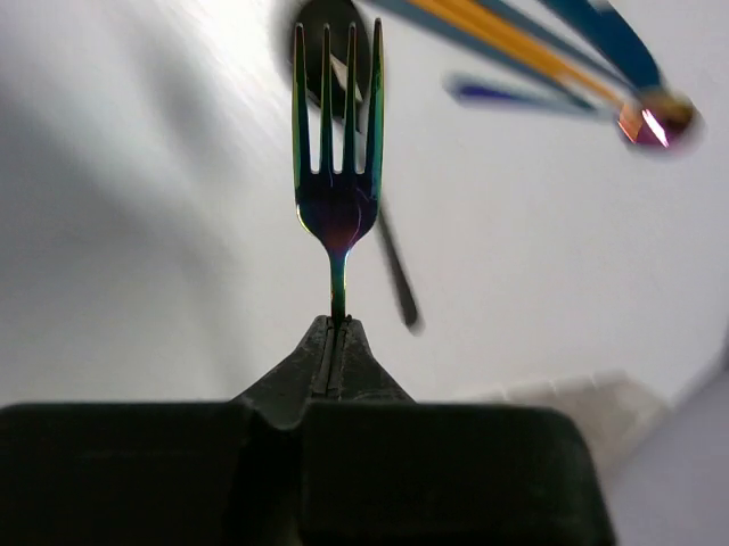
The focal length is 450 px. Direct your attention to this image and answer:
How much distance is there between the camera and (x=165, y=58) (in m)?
0.167

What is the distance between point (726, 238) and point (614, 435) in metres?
0.332

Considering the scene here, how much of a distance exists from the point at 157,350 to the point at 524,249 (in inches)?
10.29

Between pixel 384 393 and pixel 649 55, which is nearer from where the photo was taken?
pixel 384 393

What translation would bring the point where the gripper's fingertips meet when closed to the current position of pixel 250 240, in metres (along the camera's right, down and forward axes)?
(-0.047, -0.035, 0.072)

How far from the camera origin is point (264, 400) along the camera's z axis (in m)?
0.079

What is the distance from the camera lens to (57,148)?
164 mm

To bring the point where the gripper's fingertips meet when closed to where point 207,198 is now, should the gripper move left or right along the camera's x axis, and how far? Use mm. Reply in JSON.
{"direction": "left", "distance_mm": 61}

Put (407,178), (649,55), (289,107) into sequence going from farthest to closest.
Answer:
(649,55)
(407,178)
(289,107)

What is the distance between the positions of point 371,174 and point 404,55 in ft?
0.408

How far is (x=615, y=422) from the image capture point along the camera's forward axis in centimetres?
65.4

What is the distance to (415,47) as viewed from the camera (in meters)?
0.214

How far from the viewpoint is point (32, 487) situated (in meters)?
0.031

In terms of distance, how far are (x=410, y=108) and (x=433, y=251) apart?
0.096 meters

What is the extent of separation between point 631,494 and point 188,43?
880mm

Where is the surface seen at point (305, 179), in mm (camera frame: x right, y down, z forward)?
(-13, -26, 118)

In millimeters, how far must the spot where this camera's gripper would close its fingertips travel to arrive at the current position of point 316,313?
118

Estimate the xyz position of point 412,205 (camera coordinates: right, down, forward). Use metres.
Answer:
(0.033, -0.042, 0.262)

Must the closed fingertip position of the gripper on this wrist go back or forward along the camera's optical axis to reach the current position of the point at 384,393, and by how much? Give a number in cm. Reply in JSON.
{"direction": "back", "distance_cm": 6.6}

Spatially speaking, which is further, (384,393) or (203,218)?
(203,218)

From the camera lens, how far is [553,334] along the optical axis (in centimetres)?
43.0

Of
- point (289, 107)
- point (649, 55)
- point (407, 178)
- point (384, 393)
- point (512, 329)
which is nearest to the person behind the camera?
point (384, 393)

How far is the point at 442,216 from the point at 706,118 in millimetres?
280

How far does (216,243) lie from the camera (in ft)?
0.702

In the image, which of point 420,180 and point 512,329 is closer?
point 420,180

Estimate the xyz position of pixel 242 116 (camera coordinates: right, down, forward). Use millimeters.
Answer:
(-49, -69, 191)

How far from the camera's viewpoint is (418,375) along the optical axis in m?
0.350
